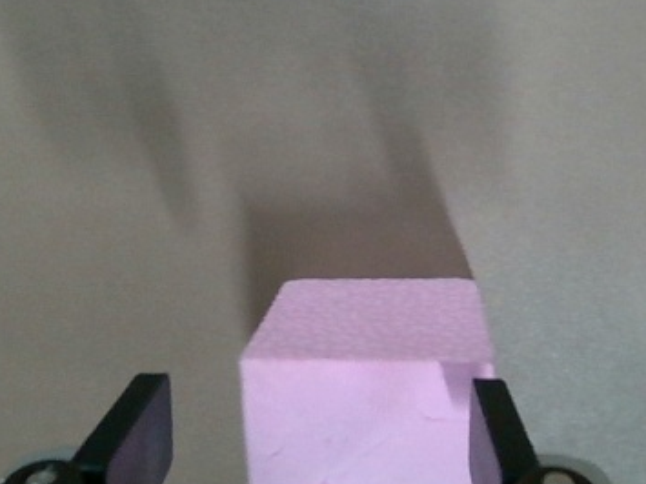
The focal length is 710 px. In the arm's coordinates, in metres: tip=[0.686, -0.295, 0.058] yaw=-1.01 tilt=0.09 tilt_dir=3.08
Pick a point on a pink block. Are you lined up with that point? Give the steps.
Pink block: pixel (364, 426)
Where the gripper would land: (324, 408)
Offset right in the picture ≈ 0.010 m
Offset up in the picture ≈ -0.005 m
Picture right, in the arm's axes = (cos(yaw), sin(yaw)) = (cos(-1.01), sin(-1.01)) = (0.532, -0.847)
Picture up, in the arm's axes = (-sin(yaw), cos(yaw)) = (0.847, 0.532)
Move = offset right × picture right + offset up × picture up = 0.010 × (0.532, -0.847) + (-0.005) × (0.847, 0.532) = (0.001, -0.011) m
Target = tip + move = (0.686, -0.295) + (0.001, -0.011) = (0.687, -0.306) m
Length of the move = √(0.001² + (-0.011)²) = 0.011 m
Lined up (within 0.02 m)? 0.011 < 0.02, so yes
